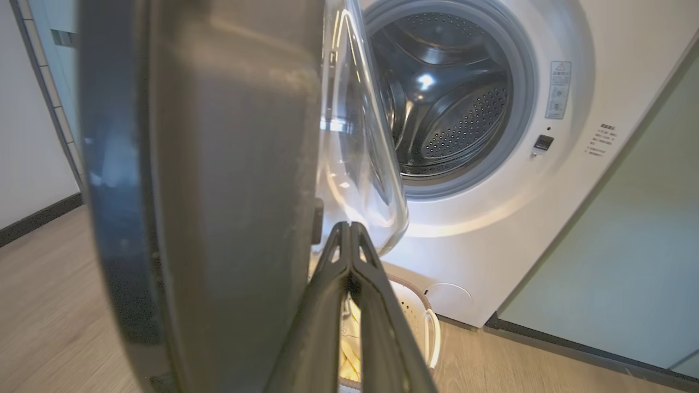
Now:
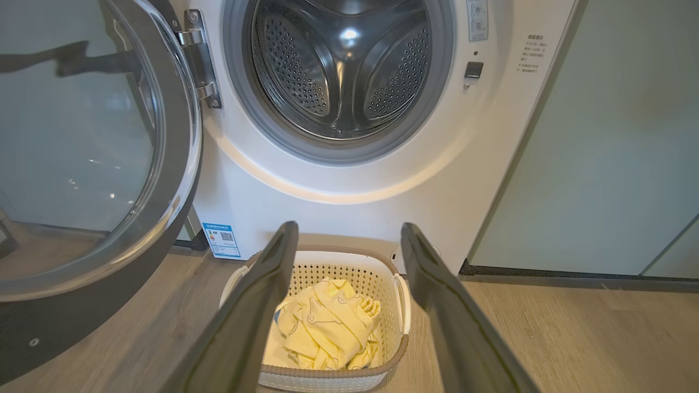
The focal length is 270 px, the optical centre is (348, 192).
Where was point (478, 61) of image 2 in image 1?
[549, 136]
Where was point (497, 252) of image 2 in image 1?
[528, 312]
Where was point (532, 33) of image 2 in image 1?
[606, 122]
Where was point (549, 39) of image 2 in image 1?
[620, 130]
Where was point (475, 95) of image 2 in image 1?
[540, 164]
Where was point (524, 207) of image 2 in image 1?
[565, 275]
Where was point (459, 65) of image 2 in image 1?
[531, 135]
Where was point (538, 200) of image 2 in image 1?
[580, 271]
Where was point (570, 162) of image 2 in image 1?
[619, 243]
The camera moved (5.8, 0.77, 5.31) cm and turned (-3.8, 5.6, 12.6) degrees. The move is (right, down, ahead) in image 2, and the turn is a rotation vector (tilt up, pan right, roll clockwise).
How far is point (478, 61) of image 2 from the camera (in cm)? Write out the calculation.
Same point in image 1: (549, 136)
Lens distortion: small
Corrected for the turn = (549, 136) rotated by (3.8, -5.6, -12.6) degrees = (497, 83)
Disparity in y = 83 - 61 = 22 px
Pixels from centre = 83 - 192 = -109 px
Depth = (focal length · move down - pixels from centre · move ahead) / disparity = (270 · 0.77 - (-109) · 5.31) / 22 = (207.9 - (-578.79)) / 22 = 786.69 / 22 = 35.8 cm
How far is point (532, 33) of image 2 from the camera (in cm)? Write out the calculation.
Same point in image 1: (606, 122)
Lens distortion: too large to triangulate
Depth ≈ 32.6 cm
